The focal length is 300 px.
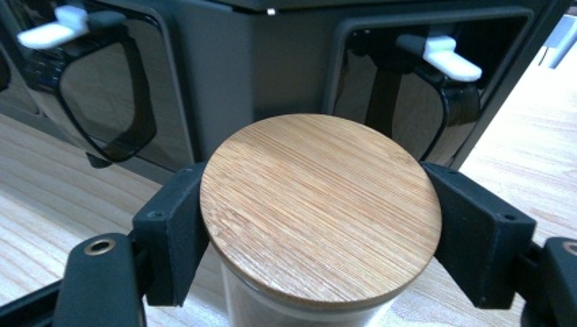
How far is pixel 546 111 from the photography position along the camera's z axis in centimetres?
23.1

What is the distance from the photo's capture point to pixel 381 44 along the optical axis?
8.1 centimetres

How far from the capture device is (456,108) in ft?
0.274

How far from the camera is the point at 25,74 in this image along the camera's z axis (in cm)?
8.1

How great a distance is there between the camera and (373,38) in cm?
7.8

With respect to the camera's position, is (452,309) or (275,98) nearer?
(275,98)

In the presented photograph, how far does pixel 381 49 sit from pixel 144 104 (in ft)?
0.257

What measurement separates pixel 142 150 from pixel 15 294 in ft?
0.225

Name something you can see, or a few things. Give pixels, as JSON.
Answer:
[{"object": "round bamboo lid", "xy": [320, 205]}]

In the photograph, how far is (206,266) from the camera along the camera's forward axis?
12.1 cm

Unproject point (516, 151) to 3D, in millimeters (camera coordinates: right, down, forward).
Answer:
(148, -8, 191)

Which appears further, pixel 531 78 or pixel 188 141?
pixel 531 78

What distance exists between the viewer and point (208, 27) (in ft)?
0.235

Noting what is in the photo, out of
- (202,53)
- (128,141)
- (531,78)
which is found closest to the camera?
(202,53)

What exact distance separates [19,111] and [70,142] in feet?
0.093

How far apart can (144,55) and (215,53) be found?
0.026m

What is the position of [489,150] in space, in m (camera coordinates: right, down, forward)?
(0.129, -0.008, 0.189)

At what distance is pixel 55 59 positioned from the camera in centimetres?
7.9
